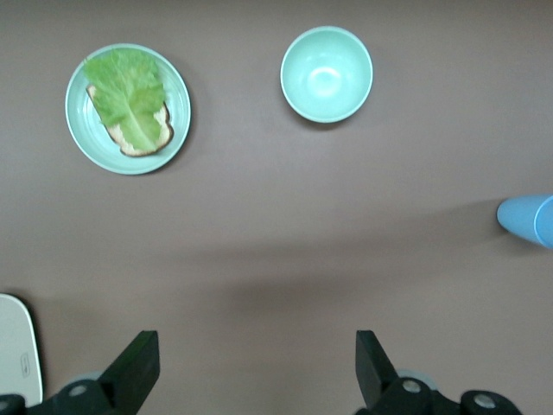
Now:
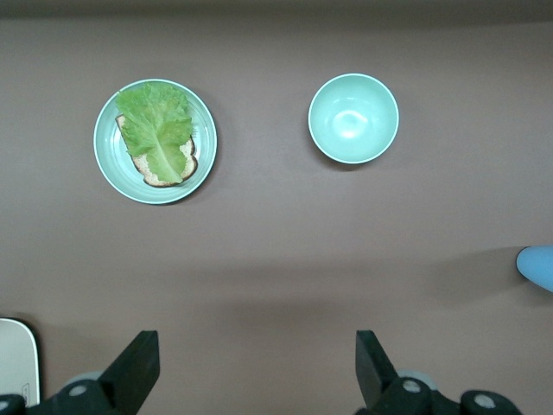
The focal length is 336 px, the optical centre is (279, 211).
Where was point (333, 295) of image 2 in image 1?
[316, 255]
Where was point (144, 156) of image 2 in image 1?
[118, 126]
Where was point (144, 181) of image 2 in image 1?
[121, 151]
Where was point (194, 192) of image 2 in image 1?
[172, 160]
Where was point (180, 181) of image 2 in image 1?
[156, 149]
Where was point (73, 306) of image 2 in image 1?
[63, 279]
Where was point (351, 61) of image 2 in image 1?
[323, 15]
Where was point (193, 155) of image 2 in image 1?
[169, 122]
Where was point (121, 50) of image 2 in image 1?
[85, 15]
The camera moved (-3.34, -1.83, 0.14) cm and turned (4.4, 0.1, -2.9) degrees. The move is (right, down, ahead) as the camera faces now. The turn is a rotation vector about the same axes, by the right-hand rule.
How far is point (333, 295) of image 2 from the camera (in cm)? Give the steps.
Match in image 1: (316, 255)
Lens distortion: small
With the camera's turn undone = (316, 255) rotated by (-4.4, -0.1, 2.9) degrees = (313, 283)
Shift in x = 313 - 333 = -20 px
Pixels from centre = 313 - 279 = 34 px
Depth = (focal length * move right - pixels from centre * move ahead) / shift = (336 * (-3.34) - 34 * 0.14) / (-20) = (-1122.24 - 4.76) / (-20) = -1127 / (-20) = 56.4 cm
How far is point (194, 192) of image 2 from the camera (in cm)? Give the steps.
Match in image 1: (172, 160)
Lens distortion: small
With the camera's turn undone = (172, 160) rotated by (-4.4, -0.1, 2.9) degrees = (174, 181)
Shift in x = 174 - 194 = -20 px
Pixels from centre = 174 - 279 = -105 px
Depth = (focal length * move right - pixels from centre * move ahead) / shift = (336 * (-3.34) - (-105) * 0.14) / (-20) = (-1122.24 - (-14.7)) / (-20) = -1107.54 / (-20) = 55.4 cm
